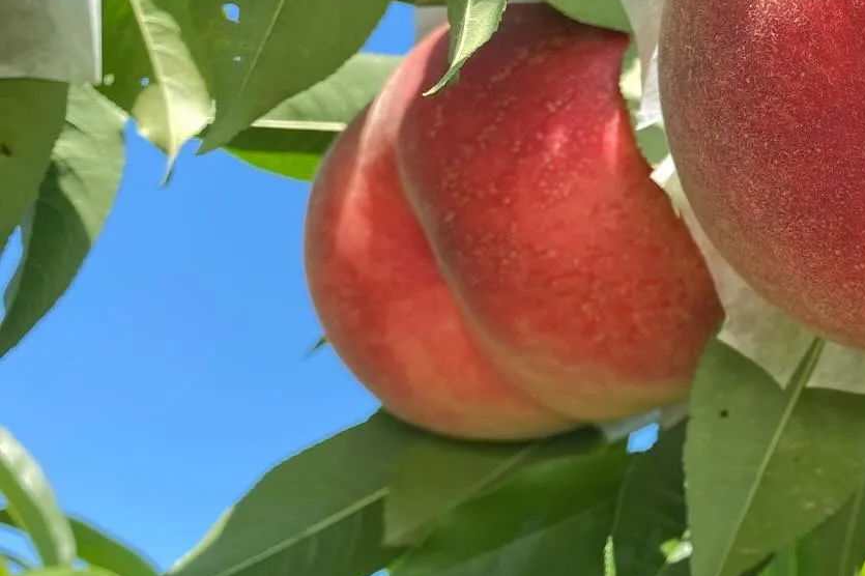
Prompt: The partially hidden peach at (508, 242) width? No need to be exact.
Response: approximately 0.08 meters

